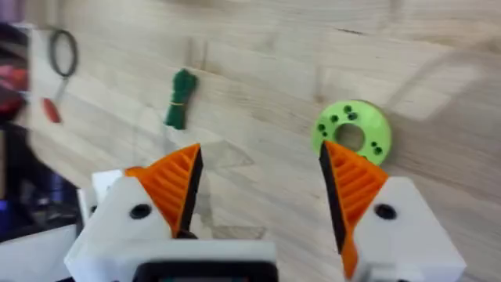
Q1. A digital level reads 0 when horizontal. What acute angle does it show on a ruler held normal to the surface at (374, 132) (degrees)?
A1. 88°

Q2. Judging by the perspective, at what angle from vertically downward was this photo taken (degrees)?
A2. 33°

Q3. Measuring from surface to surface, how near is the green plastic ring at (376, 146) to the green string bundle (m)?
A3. 0.211 meters

